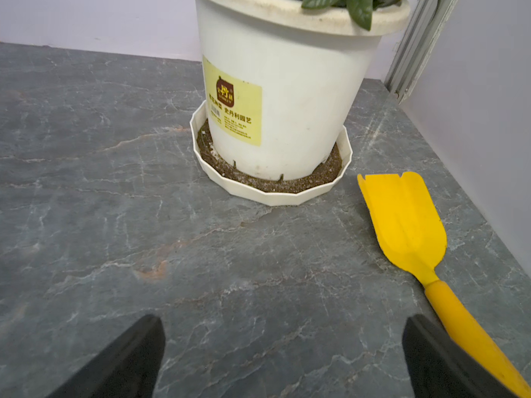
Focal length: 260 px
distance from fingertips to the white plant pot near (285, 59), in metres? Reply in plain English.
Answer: The gap is 0.136 meters.
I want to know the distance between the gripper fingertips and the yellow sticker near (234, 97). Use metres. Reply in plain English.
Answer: My estimate: 0.147 meters.
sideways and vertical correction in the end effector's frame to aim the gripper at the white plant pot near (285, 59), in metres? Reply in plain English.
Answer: You'd move 0.002 meters right and 0.083 meters up.
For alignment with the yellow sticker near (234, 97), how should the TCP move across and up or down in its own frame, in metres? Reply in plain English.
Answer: Move 0.034 meters left and 0.059 meters up.
